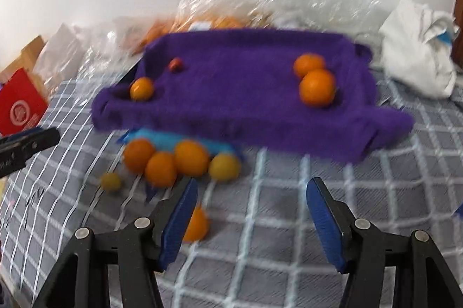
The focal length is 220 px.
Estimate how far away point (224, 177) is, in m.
0.188
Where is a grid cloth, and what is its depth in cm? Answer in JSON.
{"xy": [259, 280], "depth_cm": 13.1}
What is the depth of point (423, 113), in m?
0.220
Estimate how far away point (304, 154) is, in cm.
20.5
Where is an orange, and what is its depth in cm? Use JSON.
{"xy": [318, 87], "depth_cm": 22.2}
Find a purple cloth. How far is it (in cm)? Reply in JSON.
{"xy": [234, 91], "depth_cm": 27.9}
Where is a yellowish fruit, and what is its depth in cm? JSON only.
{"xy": [224, 166], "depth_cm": 18.8}
